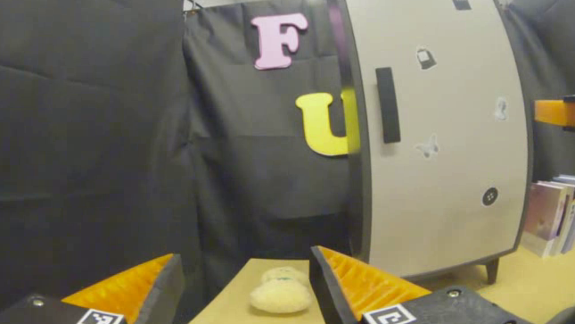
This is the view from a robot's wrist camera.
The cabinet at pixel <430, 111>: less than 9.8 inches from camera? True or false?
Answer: false
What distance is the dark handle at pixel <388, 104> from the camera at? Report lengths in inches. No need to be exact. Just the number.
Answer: 21
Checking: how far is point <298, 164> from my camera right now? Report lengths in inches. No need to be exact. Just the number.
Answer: 49
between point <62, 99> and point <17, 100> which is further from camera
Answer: point <62, 99>
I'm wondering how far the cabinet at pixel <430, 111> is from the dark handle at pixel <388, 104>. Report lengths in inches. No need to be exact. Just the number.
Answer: 4
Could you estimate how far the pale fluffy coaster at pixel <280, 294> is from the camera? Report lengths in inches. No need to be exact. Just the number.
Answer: 25
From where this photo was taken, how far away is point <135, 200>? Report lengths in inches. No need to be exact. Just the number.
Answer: 37
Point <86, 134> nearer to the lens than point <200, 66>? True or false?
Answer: true
